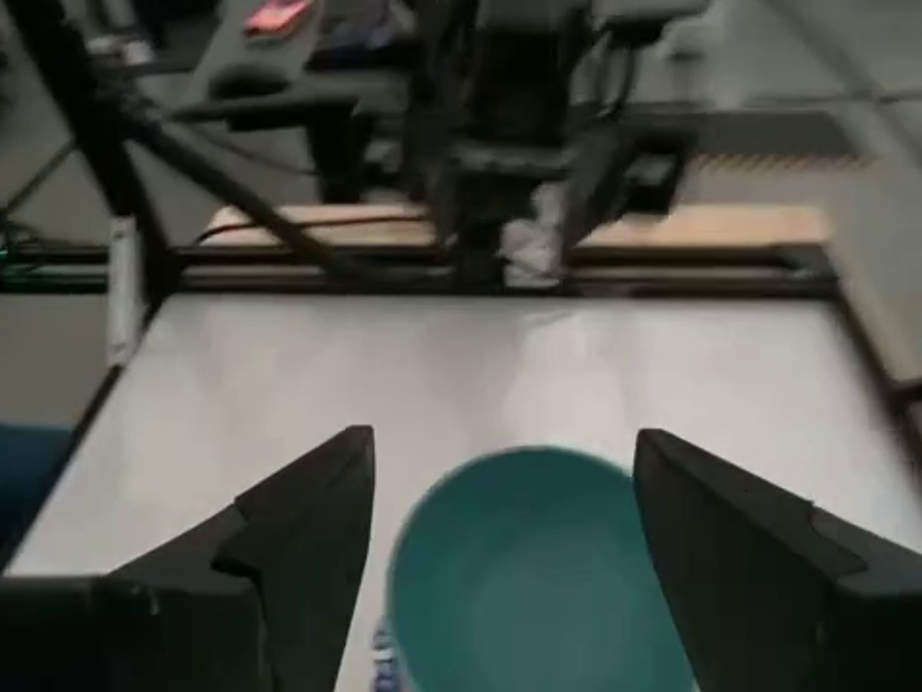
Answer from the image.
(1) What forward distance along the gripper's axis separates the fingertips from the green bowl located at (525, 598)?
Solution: 16.6 cm
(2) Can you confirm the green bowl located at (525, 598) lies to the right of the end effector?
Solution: yes
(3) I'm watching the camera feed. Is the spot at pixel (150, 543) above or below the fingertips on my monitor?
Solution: below
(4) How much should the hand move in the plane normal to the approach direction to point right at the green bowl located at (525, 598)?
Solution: 3.4 cm to the right / 18.3 cm down
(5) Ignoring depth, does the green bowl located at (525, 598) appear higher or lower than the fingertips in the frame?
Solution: lower
